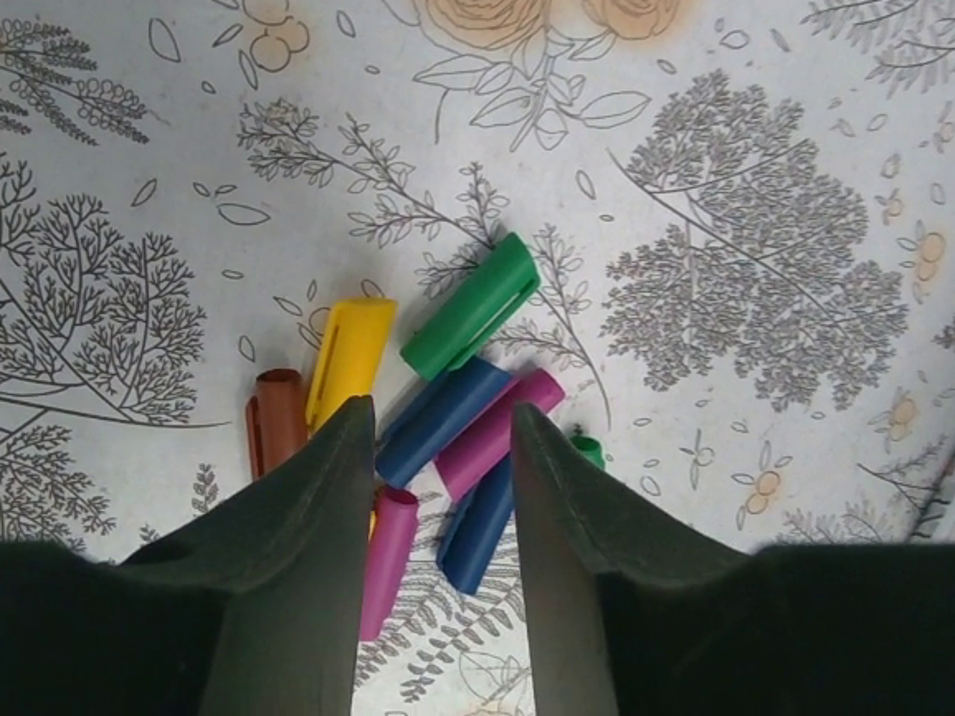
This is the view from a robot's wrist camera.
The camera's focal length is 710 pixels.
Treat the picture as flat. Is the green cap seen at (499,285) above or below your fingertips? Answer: above
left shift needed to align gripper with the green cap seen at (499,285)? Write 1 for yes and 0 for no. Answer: 0
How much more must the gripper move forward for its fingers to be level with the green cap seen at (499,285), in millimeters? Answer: ~39 millimeters
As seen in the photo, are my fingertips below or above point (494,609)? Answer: above
